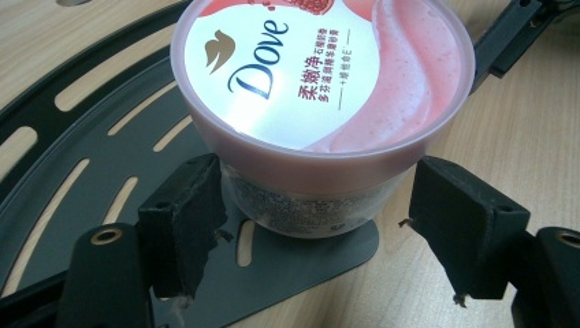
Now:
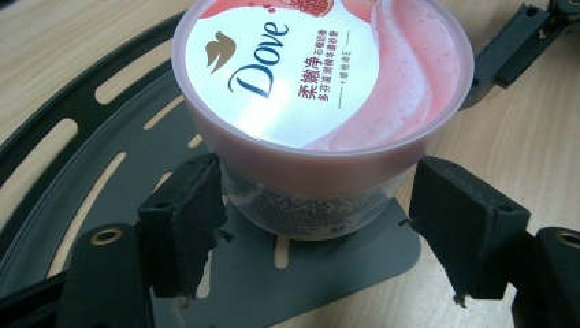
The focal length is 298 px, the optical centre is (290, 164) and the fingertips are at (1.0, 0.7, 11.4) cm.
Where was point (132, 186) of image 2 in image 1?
[95, 192]
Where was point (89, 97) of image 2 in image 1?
[49, 105]
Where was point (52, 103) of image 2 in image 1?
[9, 110]
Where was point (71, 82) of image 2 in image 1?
[30, 88]
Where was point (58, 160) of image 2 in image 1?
[16, 169]
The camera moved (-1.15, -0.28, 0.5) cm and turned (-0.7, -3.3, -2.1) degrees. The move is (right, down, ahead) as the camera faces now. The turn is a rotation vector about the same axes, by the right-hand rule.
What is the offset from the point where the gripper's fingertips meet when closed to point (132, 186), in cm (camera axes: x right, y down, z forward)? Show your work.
Same point in image 1: (95, 192)
Lens distortion: small, but there's too little parallax to triangulate reliably
Depth ≈ 18.3 cm
Right of the camera = (x - centre x) * depth / focal length = (132 - 290) * 18.3 / 298 = -9.7 cm
Down from the camera = (y - centre y) * depth / focal length = (186 - 164) * 18.3 / 298 = 1.4 cm
From the fingertips = (right, down, depth) - fingertips = (-9.7, 1.4, 18.3) - (1.0, 0.7, 11.4) = (-10.7, 0.7, 6.9) cm
Between the fingers? no
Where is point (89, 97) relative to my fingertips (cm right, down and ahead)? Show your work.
Same point in image 1: (49, 105)
Lens distortion: small, but there's too little parallax to triangulate reliably
Depth ≈ 19.5 cm
Right of the camera = (x - centre x) * depth / focal length = (89 - 290) * 19.5 / 298 = -13.2 cm
Down from the camera = (y - centre y) * depth / focal length = (97 - 164) * 19.5 / 298 = -4.4 cm
From the fingertips = (right, down, depth) - fingertips = (-13.2, -4.4, 19.5) - (1.0, 0.7, 11.4) = (-14.2, -5.1, 8.1) cm
Between the fingers? no
